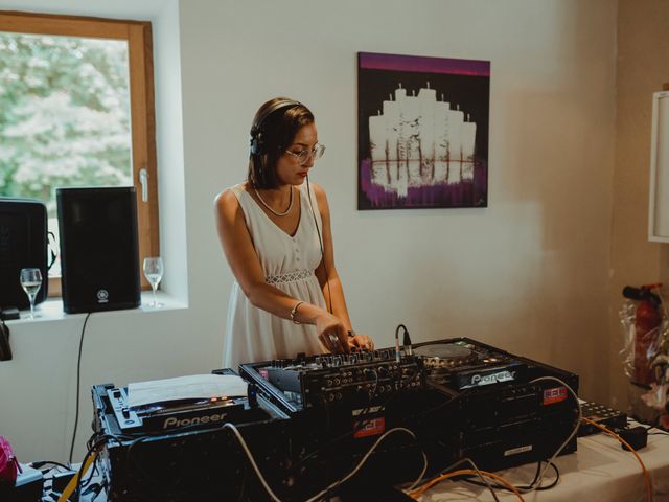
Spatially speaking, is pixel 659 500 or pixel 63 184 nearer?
pixel 659 500

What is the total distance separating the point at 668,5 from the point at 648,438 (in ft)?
7.97

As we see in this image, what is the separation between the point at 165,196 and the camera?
9.95ft

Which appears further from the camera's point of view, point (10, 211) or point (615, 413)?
point (10, 211)

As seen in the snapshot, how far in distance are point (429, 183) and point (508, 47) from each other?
814 millimetres

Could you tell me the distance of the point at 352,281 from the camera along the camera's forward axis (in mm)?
3080

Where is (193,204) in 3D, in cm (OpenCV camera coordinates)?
(-58, -19, 276)

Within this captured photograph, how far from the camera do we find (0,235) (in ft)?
8.35

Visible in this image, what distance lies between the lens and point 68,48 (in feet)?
9.68

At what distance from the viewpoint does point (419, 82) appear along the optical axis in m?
3.13

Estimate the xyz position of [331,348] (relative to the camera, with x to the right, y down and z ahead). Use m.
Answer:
(-0.01, 0.25, 1.72)

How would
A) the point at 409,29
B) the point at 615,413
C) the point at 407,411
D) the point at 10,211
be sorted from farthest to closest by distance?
the point at 409,29, the point at 10,211, the point at 615,413, the point at 407,411

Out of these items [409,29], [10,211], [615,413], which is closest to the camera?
[615,413]

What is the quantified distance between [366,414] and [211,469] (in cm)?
32

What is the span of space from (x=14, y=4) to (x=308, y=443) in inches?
94.7

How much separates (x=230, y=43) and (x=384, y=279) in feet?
4.12

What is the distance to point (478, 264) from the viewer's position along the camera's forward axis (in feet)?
11.1

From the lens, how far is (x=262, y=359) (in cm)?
203

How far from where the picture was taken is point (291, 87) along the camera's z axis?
2.89 m

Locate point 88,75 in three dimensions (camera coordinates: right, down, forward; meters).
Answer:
(-1.10, -0.78, 2.99)

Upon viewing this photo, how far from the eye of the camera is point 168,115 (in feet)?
9.55

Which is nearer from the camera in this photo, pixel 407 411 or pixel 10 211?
pixel 407 411

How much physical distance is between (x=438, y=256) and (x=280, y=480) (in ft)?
7.08
